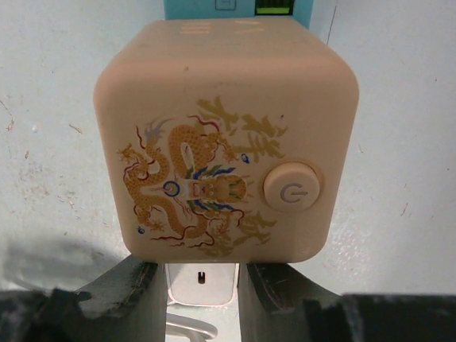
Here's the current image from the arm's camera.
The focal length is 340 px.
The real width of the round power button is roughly 1.3cm.
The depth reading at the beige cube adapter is 6.9cm.
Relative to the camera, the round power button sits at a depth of 7.9cm.
